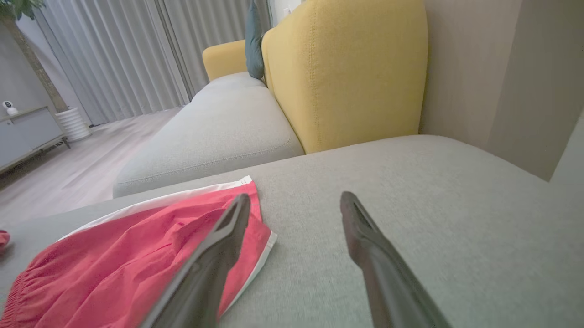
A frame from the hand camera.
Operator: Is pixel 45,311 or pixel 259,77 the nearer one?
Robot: pixel 45,311
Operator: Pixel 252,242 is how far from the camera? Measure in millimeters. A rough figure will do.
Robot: 234mm
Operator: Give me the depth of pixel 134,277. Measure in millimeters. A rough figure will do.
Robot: 207mm
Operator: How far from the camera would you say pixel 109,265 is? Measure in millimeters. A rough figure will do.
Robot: 234mm
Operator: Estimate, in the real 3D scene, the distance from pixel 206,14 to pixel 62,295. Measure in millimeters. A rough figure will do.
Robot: 3770mm
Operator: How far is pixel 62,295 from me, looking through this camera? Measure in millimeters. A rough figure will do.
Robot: 200mm
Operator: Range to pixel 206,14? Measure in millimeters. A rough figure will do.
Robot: 2971mm
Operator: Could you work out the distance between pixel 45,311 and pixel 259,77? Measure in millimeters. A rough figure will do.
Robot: 1879mm
